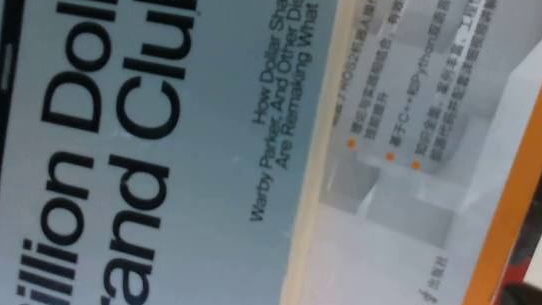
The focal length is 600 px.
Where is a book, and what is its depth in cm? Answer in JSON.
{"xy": [479, 7], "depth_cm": 19.4}
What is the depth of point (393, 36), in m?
0.20
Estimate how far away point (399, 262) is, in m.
0.20
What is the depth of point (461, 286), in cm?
19.7
